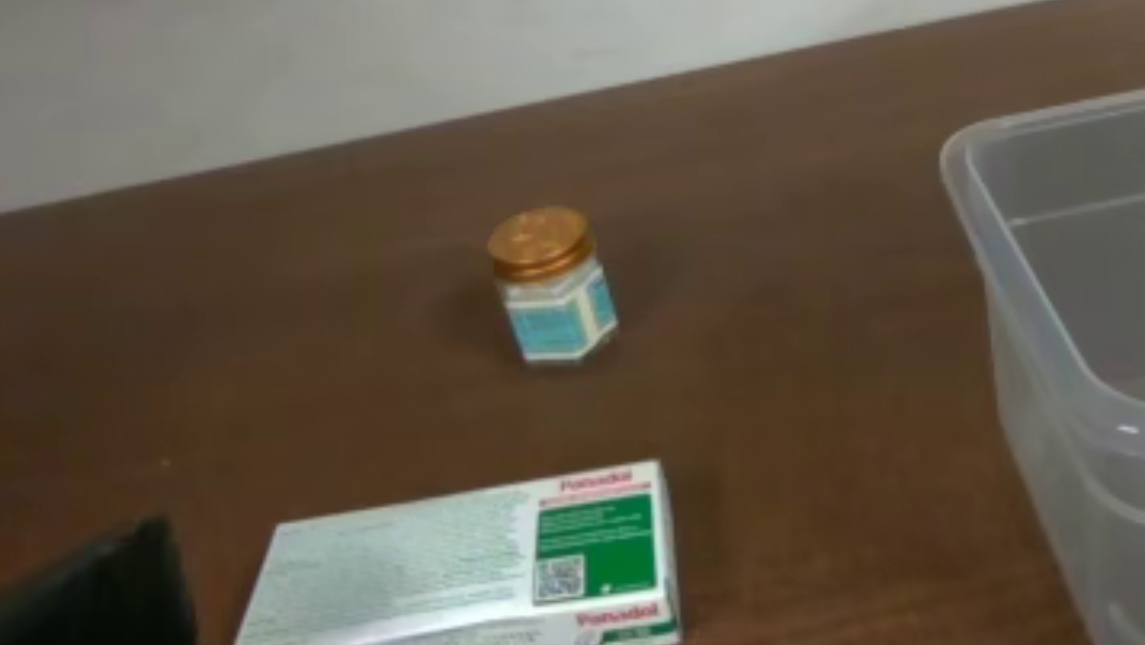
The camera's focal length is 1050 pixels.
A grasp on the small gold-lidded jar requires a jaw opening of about 3.7 cm.
